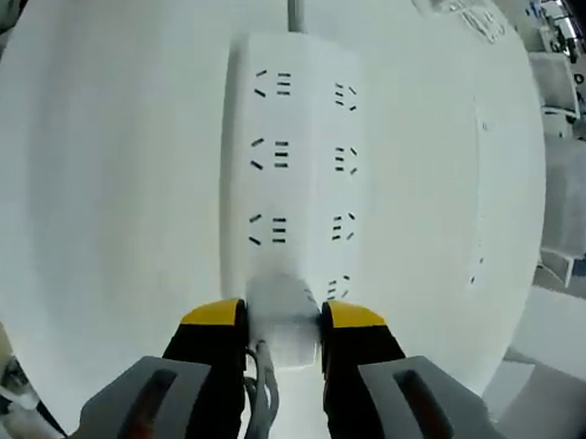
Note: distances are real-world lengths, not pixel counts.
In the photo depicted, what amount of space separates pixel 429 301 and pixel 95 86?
1.281ft

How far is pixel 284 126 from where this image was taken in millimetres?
144

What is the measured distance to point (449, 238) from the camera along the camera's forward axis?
0.26 m

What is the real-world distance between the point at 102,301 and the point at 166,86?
0.542 feet

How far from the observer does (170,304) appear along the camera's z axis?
160 millimetres

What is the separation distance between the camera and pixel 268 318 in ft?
0.35

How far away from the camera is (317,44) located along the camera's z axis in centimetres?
14.1

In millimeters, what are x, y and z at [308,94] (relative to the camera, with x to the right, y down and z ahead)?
(10, -80, 146)

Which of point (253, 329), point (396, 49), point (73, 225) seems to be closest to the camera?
point (253, 329)

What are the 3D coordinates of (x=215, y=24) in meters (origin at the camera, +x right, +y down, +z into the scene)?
(-0.058, -0.146, 0.138)

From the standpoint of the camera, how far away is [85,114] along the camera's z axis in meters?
0.12

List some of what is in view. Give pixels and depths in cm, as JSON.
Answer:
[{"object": "white desk", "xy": [98, 184], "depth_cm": 13.0}, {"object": "power strip", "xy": [291, 167], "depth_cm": 14.9}, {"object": "white charger", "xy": [283, 313], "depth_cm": 10.7}]

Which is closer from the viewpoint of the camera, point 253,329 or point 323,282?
point 253,329

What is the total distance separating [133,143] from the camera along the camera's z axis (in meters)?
0.14

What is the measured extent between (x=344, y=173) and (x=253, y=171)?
61 mm

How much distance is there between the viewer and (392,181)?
211 millimetres

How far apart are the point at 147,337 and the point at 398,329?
0.25m

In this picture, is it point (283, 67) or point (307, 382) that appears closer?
point (283, 67)
